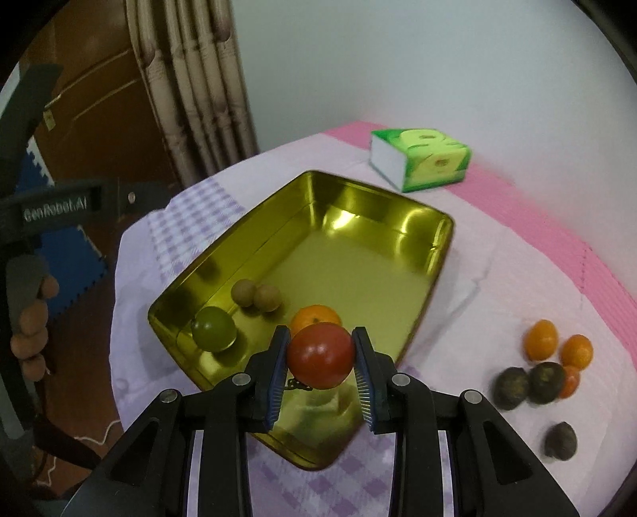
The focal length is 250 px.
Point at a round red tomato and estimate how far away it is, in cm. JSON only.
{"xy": [321, 352], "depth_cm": 9.6}
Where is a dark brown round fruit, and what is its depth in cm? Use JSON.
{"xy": [509, 393], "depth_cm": 12.4}
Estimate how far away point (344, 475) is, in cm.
12.2
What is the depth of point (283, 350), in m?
0.100
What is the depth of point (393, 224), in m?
0.256
